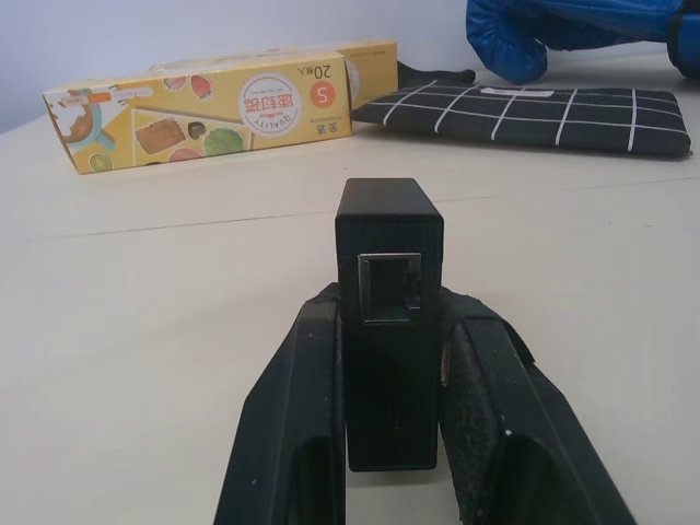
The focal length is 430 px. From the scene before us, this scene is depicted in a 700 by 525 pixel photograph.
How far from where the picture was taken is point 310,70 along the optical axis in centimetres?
32.4

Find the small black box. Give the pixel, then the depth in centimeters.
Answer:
[389,329], 8.0 centimeters

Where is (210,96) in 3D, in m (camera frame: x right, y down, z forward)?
(-0.104, -0.125, 0.319)

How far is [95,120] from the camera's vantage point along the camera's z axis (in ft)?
1.03

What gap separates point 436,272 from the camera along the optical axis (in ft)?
0.26

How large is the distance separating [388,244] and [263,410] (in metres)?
0.04

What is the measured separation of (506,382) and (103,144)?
35.2 cm

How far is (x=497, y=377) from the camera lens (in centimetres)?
6.3

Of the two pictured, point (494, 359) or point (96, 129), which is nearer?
point (494, 359)

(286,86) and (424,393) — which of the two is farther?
(286,86)

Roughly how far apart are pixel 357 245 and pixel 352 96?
32.9 cm

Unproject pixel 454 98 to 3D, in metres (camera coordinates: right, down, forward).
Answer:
(0.081, -0.130, 0.337)

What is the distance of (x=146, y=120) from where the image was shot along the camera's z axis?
319 mm

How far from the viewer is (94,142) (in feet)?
1.05

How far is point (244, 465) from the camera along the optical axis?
0.06m

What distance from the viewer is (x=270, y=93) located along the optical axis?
0.33 metres

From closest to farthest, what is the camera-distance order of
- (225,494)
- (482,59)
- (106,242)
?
(225,494), (106,242), (482,59)

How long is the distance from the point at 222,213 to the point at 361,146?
0.458ft
